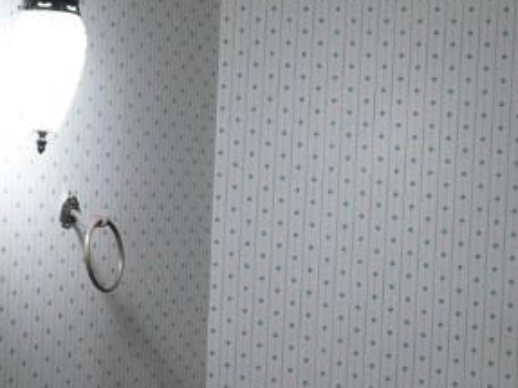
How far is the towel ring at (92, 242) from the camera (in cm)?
248.4
